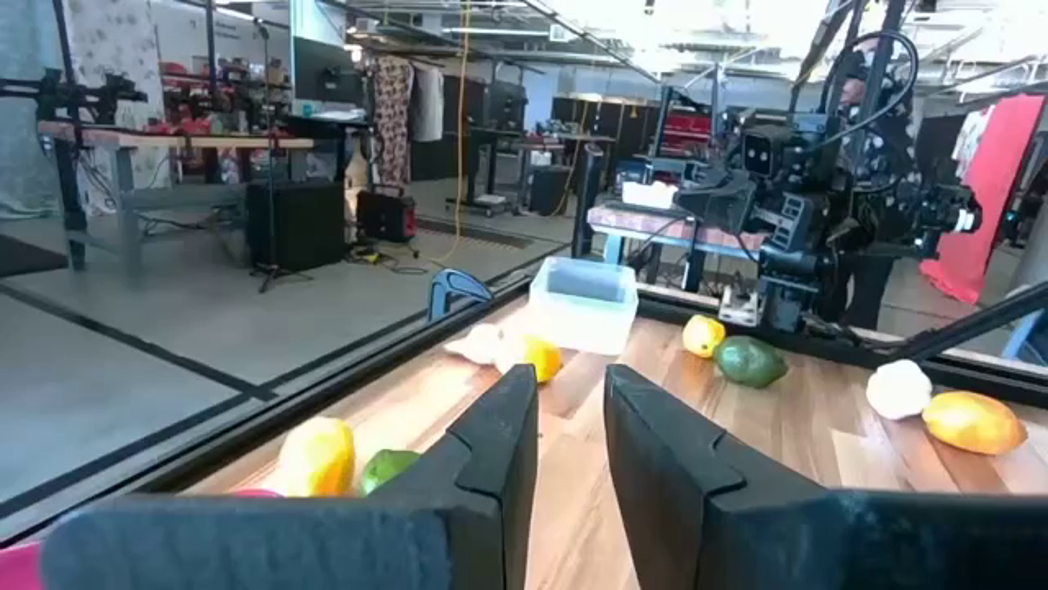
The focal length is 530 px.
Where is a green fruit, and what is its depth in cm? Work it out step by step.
Pixel: (750, 363)
Edge pixels: (742, 384), (757, 341)
Size in the image = sqrt((757 - 742)^2 + (384 - 341)^2) = 46 px
Actual size ≈ 4.9 cm
Distance from the camera = focal length * actual size / size in the image = 530 * 4.9 / 46 = 56.5 cm
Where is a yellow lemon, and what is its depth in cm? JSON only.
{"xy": [704, 330], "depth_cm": 63.1}
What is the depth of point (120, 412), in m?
1.873
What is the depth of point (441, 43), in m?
4.895
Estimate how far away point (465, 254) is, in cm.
449.0
